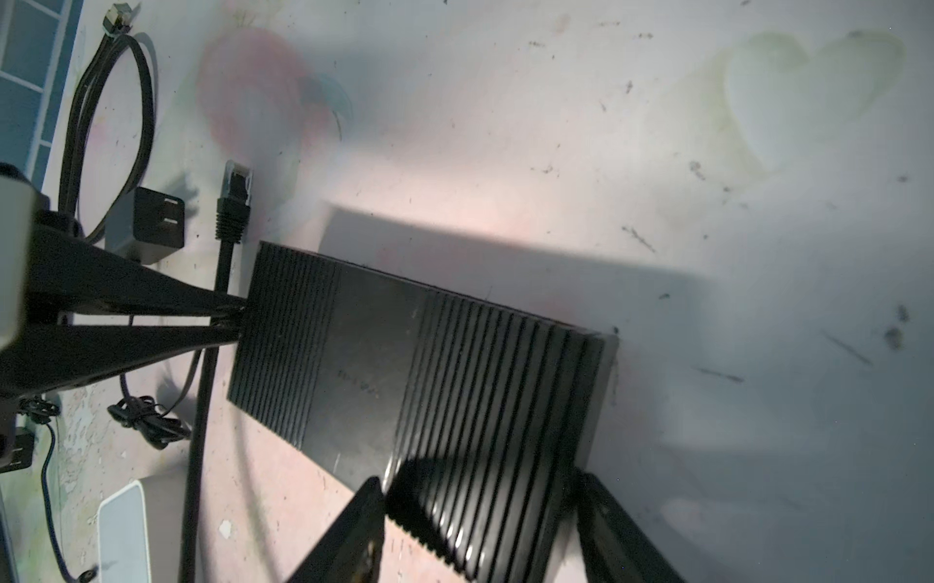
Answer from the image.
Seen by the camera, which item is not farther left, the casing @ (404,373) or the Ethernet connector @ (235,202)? the casing
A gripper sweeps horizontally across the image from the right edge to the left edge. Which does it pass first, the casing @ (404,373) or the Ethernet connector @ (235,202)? the casing
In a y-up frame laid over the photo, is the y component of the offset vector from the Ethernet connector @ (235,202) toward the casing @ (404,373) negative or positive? negative
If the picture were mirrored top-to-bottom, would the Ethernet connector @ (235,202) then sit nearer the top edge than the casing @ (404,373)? no
